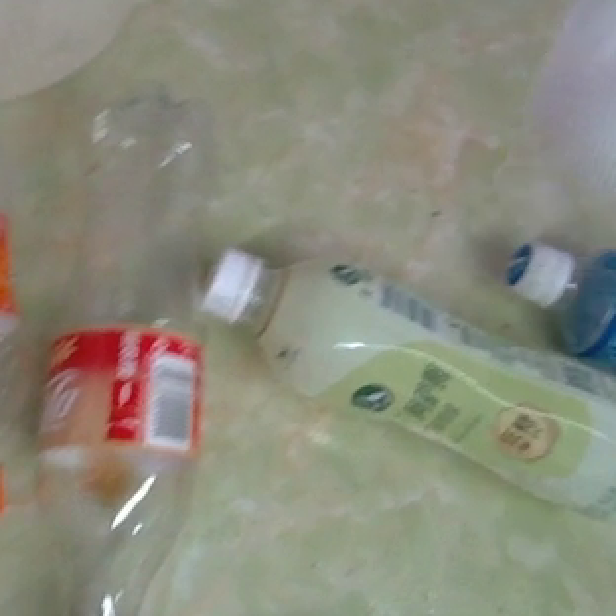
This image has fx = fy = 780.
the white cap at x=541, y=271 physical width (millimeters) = 29
